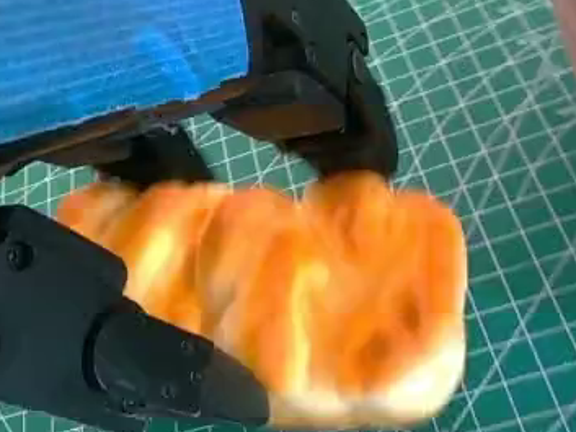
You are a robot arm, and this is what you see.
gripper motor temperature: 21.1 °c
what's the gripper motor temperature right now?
it's reading 21.1 °c.

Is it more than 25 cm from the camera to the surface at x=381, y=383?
No

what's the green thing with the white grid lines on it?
a cutting mat

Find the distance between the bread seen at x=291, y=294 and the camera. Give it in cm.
13.4 cm

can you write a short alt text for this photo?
a black robotic gripper around a golden-brown piece of bread on a green gridded mat.

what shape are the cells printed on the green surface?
they're squares.

